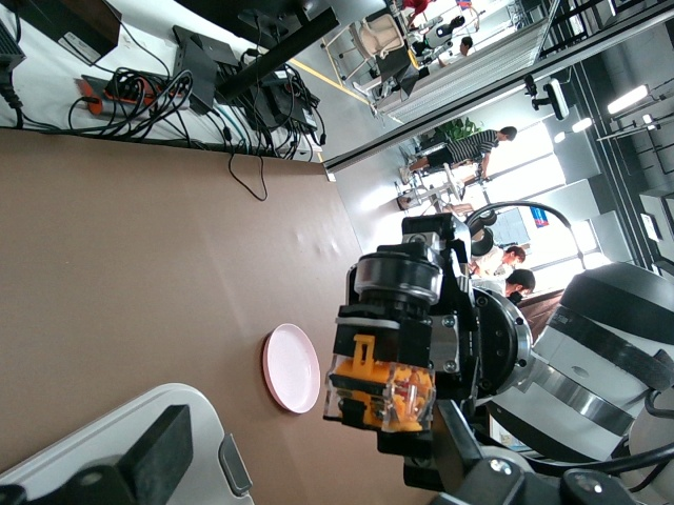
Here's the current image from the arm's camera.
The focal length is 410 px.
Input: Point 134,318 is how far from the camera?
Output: About 58.3 centimetres.
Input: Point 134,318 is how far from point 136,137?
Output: About 33.9 centimetres.
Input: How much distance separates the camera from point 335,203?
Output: About 144.1 centimetres.
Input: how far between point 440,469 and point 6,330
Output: About 49.8 centimetres.
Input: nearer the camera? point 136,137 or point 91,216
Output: Point 91,216.
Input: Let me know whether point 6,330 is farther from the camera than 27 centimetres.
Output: Yes.
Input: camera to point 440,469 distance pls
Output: About 13.7 centimetres.
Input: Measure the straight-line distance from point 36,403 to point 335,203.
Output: About 110.5 centimetres.
